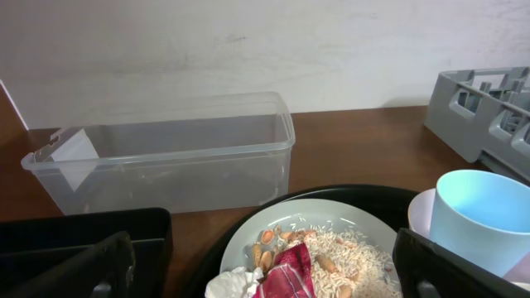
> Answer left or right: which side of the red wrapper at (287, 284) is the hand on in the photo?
left
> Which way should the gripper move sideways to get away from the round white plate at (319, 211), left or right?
left
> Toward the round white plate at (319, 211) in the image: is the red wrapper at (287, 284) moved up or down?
up
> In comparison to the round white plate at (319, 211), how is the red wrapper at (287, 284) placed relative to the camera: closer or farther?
closer
